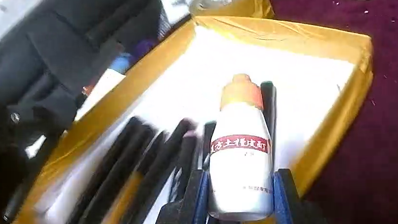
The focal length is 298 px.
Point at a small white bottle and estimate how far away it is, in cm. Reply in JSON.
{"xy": [240, 158], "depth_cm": 11.5}
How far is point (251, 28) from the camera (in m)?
0.32
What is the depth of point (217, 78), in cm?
31.6
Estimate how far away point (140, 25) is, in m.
1.17
